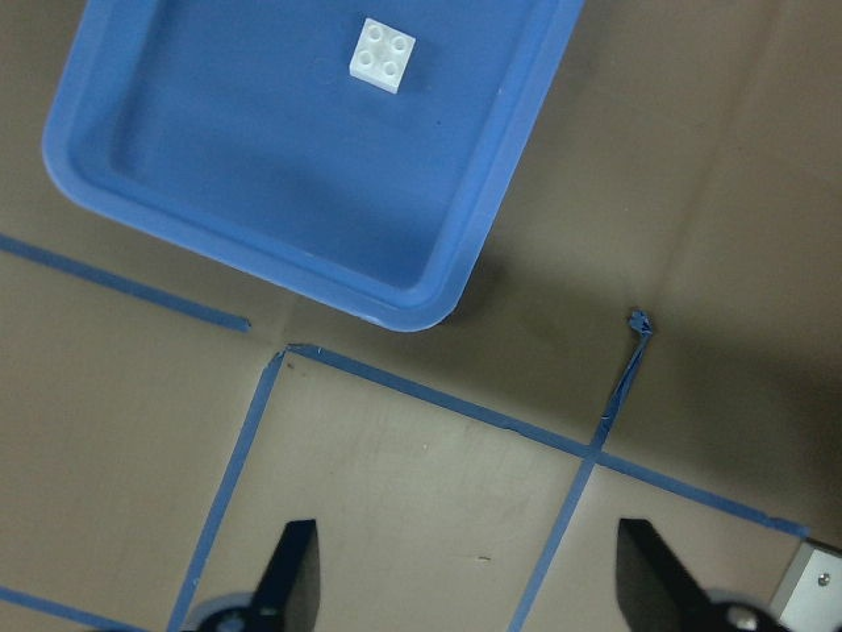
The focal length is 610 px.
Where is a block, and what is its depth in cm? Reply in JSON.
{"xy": [384, 49], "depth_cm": 37.5}
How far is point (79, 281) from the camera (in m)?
0.397
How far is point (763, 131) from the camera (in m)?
0.428
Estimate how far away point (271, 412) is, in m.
0.423
